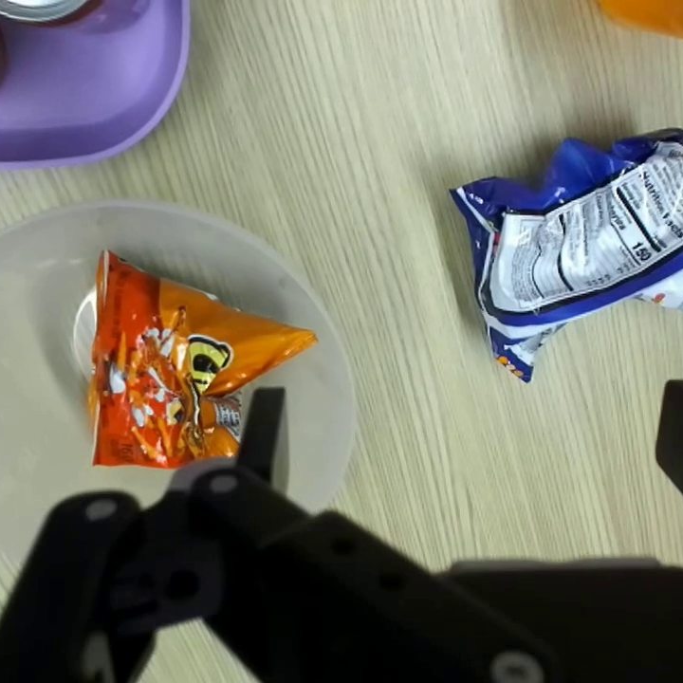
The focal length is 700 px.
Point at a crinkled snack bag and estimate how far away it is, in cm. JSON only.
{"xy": [183, 349], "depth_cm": 33.3}
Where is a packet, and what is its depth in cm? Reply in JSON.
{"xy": [597, 240], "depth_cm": 34.2}
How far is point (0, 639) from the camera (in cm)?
8.4
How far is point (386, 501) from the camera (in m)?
0.445
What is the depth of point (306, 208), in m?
0.373
